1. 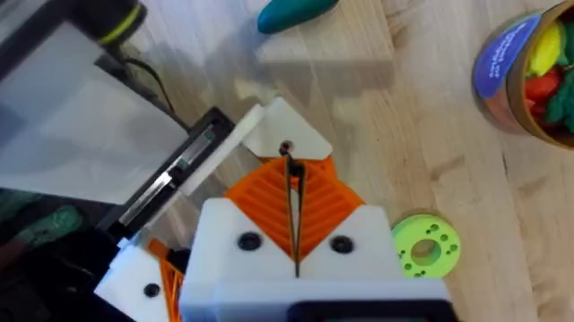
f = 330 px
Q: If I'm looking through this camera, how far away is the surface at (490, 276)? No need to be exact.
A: approx. 44 cm
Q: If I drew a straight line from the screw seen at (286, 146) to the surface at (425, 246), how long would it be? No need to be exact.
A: approx. 30 cm
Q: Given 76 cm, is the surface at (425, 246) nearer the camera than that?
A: yes
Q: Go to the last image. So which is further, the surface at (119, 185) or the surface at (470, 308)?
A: the surface at (470, 308)
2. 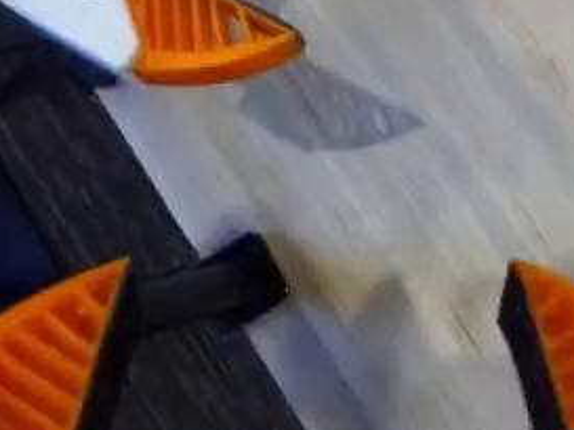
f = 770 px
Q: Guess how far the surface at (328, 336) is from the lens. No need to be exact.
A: approx. 44 cm
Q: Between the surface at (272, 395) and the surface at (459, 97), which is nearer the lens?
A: the surface at (459, 97)
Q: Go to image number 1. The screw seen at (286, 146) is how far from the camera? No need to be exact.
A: approx. 22 cm
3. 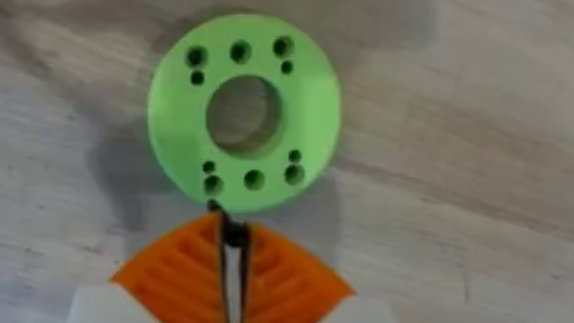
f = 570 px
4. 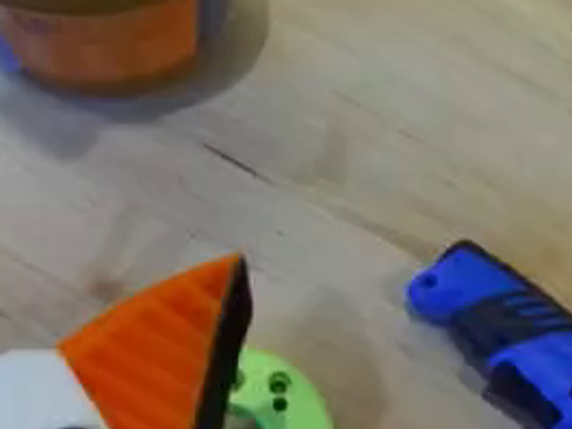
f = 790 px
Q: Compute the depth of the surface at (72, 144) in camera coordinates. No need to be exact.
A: approx. 40 cm
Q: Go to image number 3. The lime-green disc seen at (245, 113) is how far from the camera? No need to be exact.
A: approx. 27 cm
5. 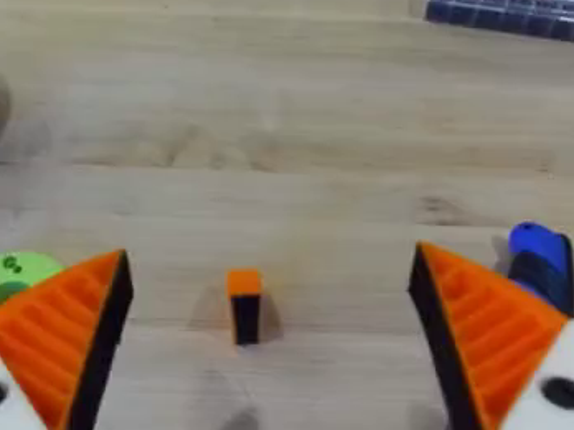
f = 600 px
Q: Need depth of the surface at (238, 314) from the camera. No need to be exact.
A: approx. 37 cm
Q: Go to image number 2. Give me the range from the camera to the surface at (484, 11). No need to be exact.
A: approx. 41 cm
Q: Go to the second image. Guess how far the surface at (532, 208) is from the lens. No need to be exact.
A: approx. 40 cm
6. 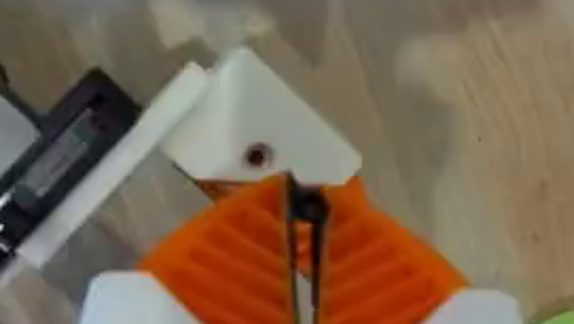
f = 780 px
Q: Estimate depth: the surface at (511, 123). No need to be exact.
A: approx. 40 cm
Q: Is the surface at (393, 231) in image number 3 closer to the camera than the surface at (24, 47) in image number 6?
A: yes
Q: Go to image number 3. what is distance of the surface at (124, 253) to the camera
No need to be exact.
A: approx. 28 cm
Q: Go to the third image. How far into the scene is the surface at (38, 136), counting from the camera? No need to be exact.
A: approx. 26 cm
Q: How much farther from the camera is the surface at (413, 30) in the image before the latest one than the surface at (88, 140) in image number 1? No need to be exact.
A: 45 cm
